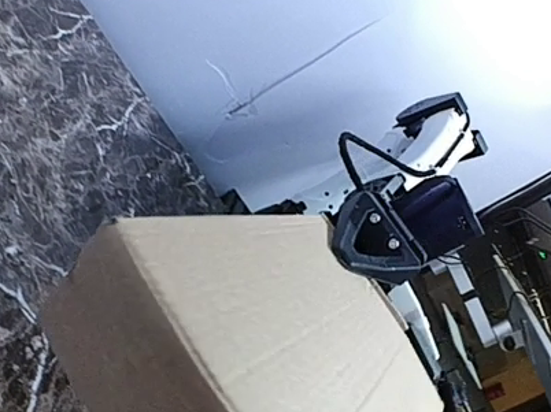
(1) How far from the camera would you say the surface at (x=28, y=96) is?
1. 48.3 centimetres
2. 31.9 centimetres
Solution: 1.
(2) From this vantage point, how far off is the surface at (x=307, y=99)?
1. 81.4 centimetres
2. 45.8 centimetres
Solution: 1.
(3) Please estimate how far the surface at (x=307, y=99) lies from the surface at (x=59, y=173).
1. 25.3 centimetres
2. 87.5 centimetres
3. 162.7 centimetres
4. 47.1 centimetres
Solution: 4.
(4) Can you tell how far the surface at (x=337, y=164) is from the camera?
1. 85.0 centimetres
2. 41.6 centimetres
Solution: 1.
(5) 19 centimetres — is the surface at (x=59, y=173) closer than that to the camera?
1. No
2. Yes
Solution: 1.
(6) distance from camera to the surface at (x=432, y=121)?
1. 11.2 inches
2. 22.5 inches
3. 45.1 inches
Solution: 2.
